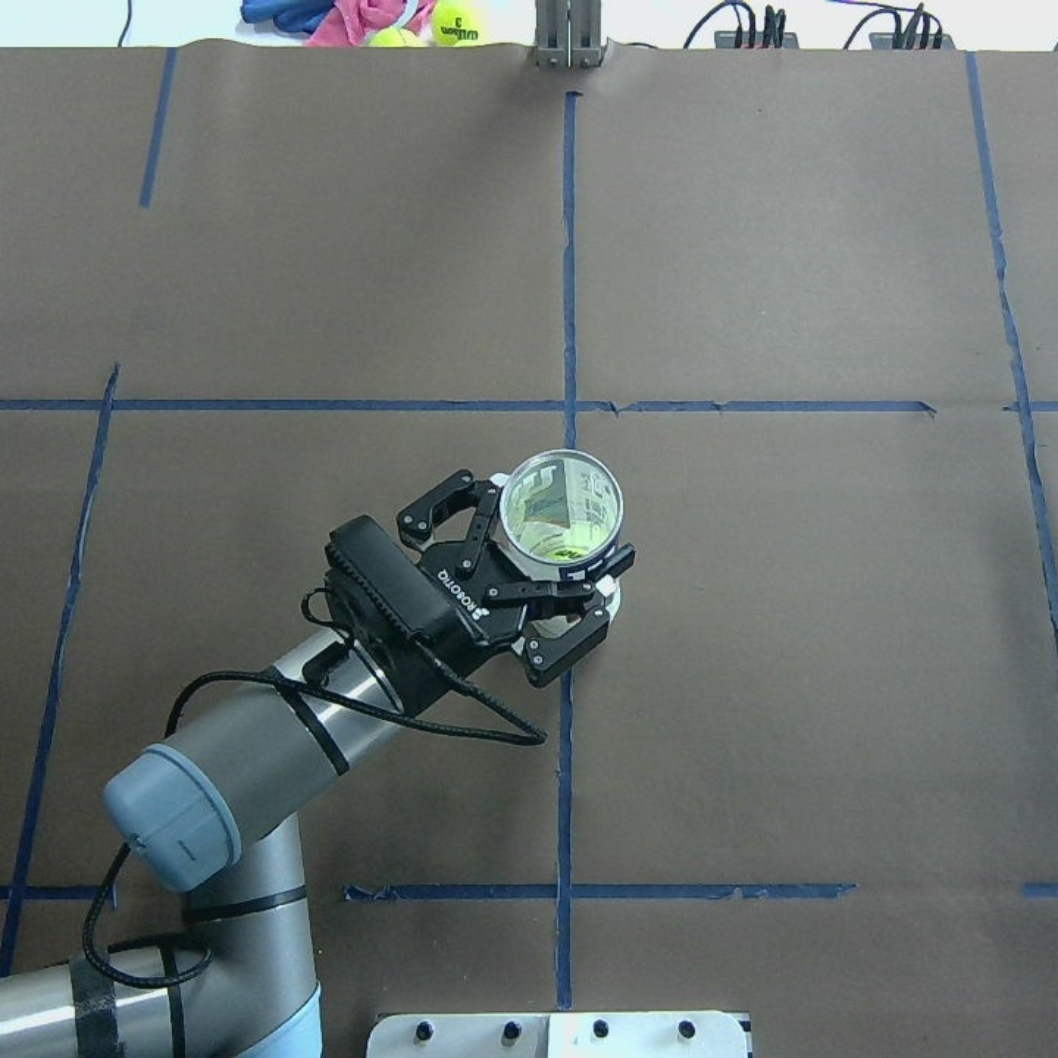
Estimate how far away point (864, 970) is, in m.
0.74
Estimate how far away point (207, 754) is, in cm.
54.1
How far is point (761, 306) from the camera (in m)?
0.94
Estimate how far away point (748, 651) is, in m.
0.82
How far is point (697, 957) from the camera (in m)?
0.74
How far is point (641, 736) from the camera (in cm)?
79.8
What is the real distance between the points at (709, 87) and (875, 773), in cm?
67.9
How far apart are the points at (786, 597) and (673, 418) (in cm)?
18.4
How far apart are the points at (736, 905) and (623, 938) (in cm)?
8.7
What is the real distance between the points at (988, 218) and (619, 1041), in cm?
78.4
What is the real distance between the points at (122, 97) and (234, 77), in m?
0.11
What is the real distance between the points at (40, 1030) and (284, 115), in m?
0.81
